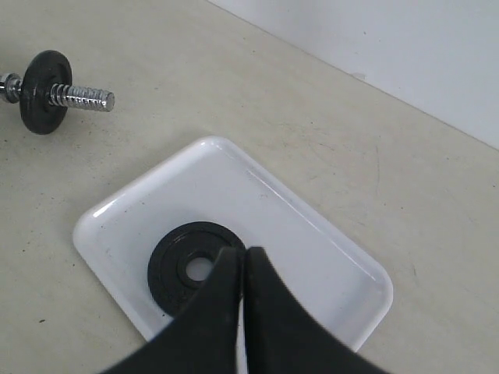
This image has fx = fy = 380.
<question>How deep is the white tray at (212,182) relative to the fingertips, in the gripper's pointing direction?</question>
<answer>294 millimetres</answer>
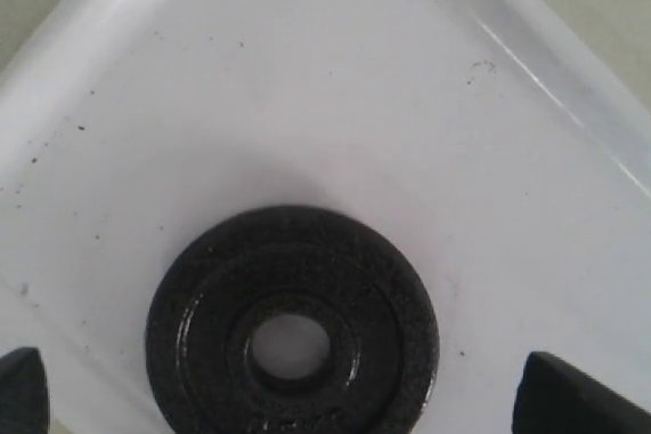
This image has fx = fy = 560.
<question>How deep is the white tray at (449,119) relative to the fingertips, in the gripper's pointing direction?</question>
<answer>77 millimetres</answer>
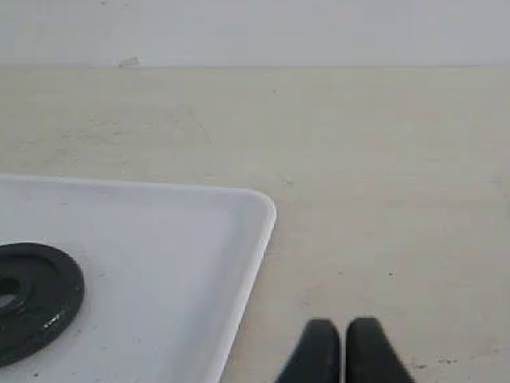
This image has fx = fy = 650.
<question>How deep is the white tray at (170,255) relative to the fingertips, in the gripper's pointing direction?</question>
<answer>279 millimetres</answer>
